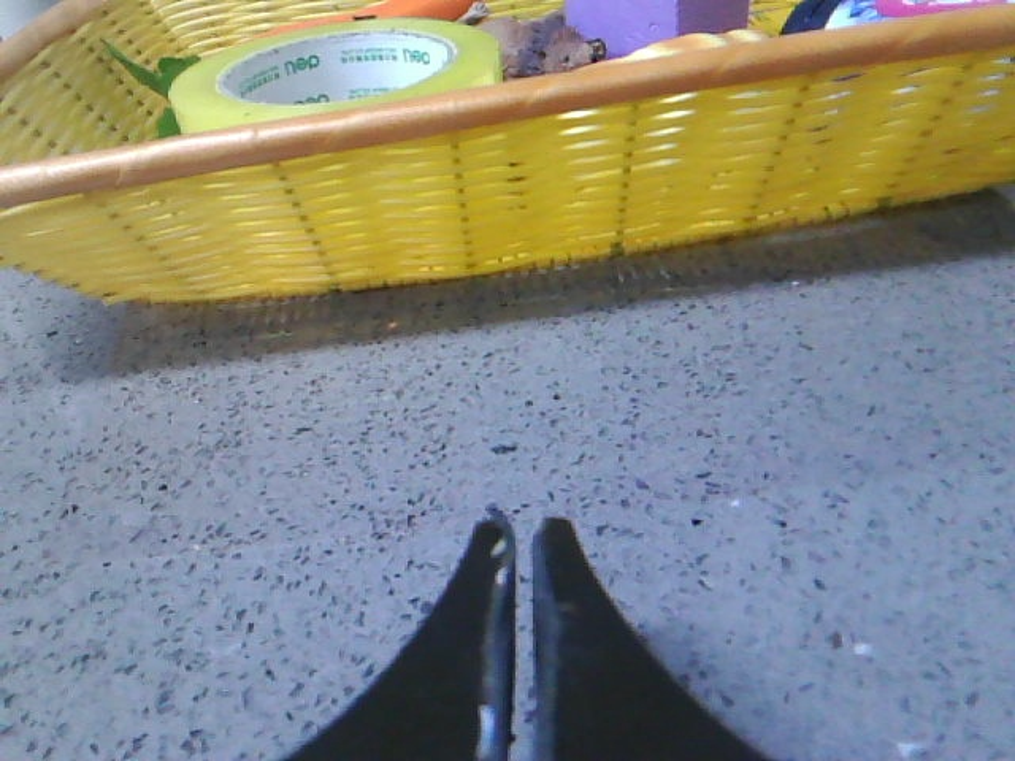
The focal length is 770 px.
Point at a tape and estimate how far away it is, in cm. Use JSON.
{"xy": [337, 72], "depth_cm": 30.4}
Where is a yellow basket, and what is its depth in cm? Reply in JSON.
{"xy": [524, 181], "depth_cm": 21.0}
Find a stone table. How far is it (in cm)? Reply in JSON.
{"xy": [478, 413], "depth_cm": 20.3}
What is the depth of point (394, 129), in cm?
18.6
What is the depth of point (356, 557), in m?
0.170
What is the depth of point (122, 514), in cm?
18.7
